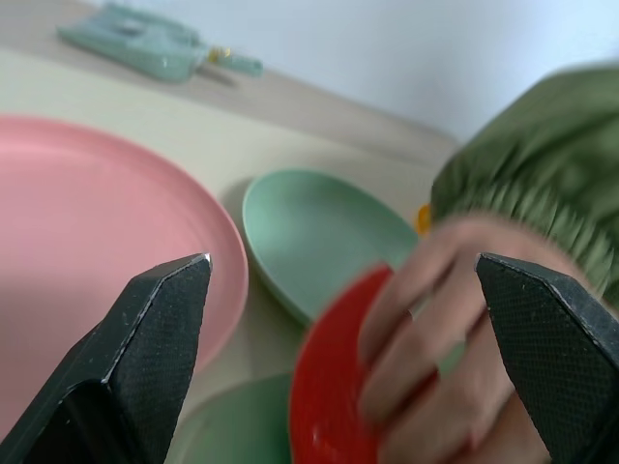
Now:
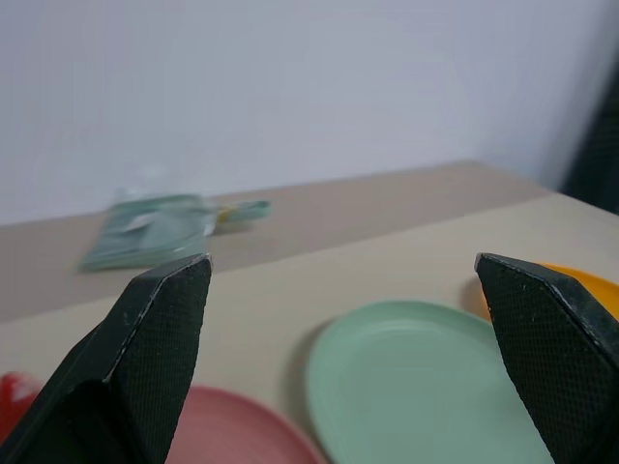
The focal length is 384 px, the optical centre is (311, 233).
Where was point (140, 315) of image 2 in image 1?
on the gripper
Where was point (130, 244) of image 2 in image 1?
[117, 38]
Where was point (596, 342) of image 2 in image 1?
on the gripper
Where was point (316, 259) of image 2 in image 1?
[286, 129]
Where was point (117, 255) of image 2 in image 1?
[101, 42]
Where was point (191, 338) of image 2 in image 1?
on the gripper
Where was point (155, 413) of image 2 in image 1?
on the gripper
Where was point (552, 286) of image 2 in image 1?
on the gripper
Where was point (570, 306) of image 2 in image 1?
on the gripper
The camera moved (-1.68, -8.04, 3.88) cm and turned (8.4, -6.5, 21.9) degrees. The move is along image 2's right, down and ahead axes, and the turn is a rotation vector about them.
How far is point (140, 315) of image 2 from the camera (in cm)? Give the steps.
Same point in image 1: it moves with the camera, so can't triangulate
Estimated depth ~ 6.6 cm
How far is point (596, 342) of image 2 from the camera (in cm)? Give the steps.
Same point in image 1: it moves with the camera, so can't triangulate
Estimated depth ~ 6.1 cm
